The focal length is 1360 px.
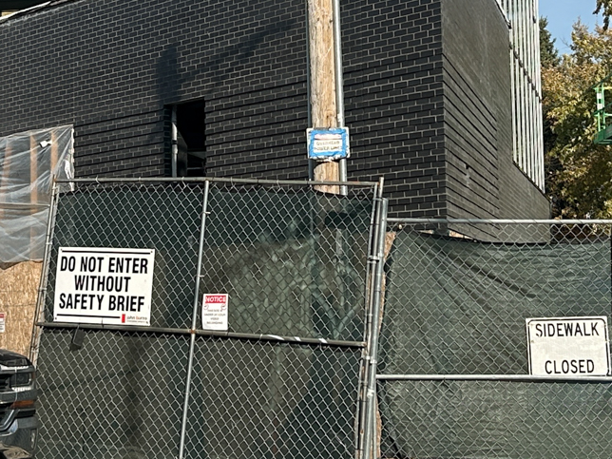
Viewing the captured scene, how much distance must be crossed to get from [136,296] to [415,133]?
16.2 feet

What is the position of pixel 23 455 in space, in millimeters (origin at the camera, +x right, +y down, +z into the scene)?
(-2003, 1596, 9732)

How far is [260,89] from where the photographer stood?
16193 millimetres

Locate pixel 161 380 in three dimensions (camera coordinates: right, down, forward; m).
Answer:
(-1.10, 1.14, 10.37)

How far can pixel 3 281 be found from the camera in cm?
2040

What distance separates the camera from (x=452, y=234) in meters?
15.4

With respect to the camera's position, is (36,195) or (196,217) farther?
(36,195)

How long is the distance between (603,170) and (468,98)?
84.1 ft

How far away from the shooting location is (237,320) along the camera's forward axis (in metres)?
10.2

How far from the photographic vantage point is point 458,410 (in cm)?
1004

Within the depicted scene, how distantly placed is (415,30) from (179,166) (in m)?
4.77

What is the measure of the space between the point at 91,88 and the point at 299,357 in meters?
10.2

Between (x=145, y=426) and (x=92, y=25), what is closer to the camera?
(x=145, y=426)

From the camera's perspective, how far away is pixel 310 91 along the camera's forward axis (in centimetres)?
1115

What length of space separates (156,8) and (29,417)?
9224 millimetres

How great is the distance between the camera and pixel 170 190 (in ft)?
34.8

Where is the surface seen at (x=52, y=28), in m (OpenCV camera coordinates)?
(-3.80, -3.02, 20.18)

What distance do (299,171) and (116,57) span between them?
428 cm

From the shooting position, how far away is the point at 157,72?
1800cm

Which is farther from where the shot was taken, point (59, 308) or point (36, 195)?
point (36, 195)

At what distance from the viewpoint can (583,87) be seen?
43843 mm
